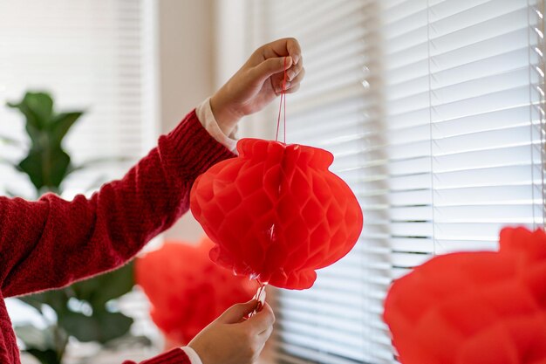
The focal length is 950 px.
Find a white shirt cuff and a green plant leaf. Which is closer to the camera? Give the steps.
White shirt cuff: pixel (214, 127), depth ≈ 115.0 cm
Green plant leaf: pixel (96, 326), depth ≈ 174.8 cm
Compare the depths: 115.0 < 174.8
Closer: white shirt cuff
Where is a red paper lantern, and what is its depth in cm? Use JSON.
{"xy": [276, 212], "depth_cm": 96.2}
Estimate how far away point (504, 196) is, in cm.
112.4
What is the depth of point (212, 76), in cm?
207.9
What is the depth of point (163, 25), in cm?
202.8
